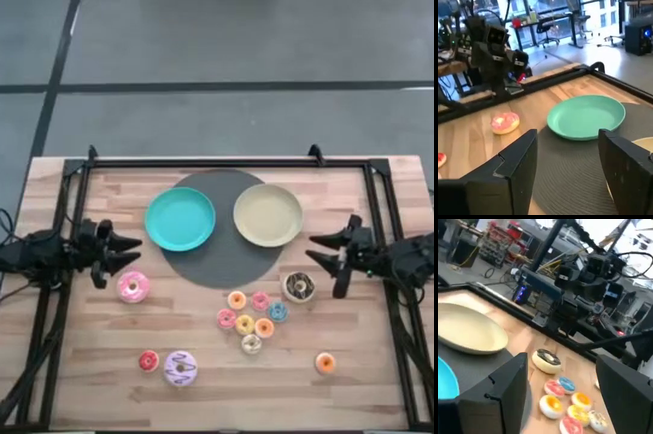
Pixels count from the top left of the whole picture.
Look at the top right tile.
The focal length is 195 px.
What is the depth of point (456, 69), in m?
1.485
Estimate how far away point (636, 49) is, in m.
3.408
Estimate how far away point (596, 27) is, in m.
4.666
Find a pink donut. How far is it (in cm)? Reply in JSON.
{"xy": [505, 123], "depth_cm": 54.2}
